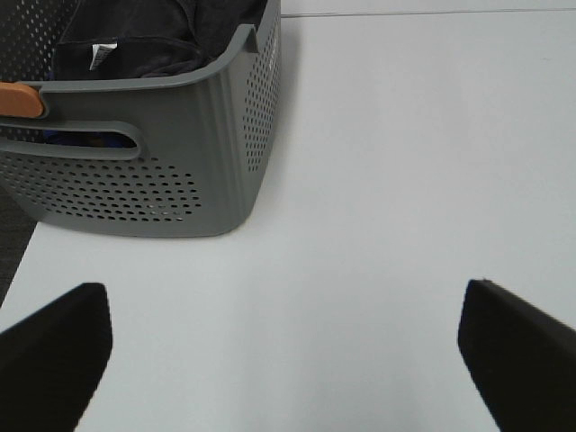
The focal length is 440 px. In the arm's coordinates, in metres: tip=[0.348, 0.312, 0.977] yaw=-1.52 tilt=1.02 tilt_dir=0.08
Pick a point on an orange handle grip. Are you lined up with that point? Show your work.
Orange handle grip: pixel (19, 99)
Spot straight below the gripper: below the picture
Offset right in the picture ≈ -0.166 m
Offset up in the picture ≈ 0.169 m
Picture right, in the arm's axes = (cos(yaw), sin(yaw)) = (cos(-1.52), sin(-1.52)) = (0.051, -0.999)
Picture up, in the arm's axes = (-sin(yaw), cos(yaw)) = (0.999, 0.051)
Move = offset right · picture right + offset up · picture up = -0.166 · (0.051, -0.999) + 0.169 · (0.999, 0.051) = (0.160, 0.174) m
Target = tip + move = (0.348, 0.312) + (0.160, 0.174) = (0.508, 0.486) m
Distance to move = √(0.160² + 0.174²) = 0.236 m
Lined up (within 0.02 m)? 0.236 ≥ 0.02, so no
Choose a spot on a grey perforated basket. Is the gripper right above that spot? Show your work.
Grey perforated basket: pixel (189, 153)
Spot straight below the gripper: below the picture
Offset right in the picture ≈ -0.074 m
Offset up in the picture ≈ 0.178 m
Picture right, in the arm's axes = (cos(yaw), sin(yaw)) = (cos(-1.52), sin(-1.52)) = (0.051, -0.999)
Picture up, in the arm's axes = (-sin(yaw), cos(yaw)) = (0.999, 0.051)
Move = offset right · picture right + offset up · picture up = -0.074 · (0.051, -0.999) + 0.178 · (0.999, 0.051) = (0.174, 0.083) m
Target = tip + move = (0.348, 0.312) + (0.174, 0.083) = (0.522, 0.395) m
Distance to move = √(0.174² + 0.083²) = 0.193 m
Lined up (within 0.02 m)? 0.193 ≥ 0.02, so no
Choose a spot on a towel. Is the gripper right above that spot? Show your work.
Towel: pixel (153, 32)
Spot straight below the gripper: below the picture
Offset right in the picture ≈ -0.146 m
Offset up in the picture ≈ 0.390 m
Picture right, in the arm's axes = (cos(yaw), sin(yaw)) = (cos(-1.52), sin(-1.52)) = (0.051, -0.999)
Picture up, in the arm's axes = (-sin(yaw), cos(yaw)) = (0.999, 0.051)
Move = offset right · picture right + offset up · picture up = -0.146 · (0.051, -0.999) + 0.390 · (0.999, 0.051) = (0.382, 0.166) m
Target = tip + move = (0.348, 0.312) + (0.382, 0.166) = (0.730, 0.478) m
Distance to move = √(0.382² + 0.166²) = 0.417 m
Lined up (within 0.02 m)? 0.417 ≥ 0.02, so no
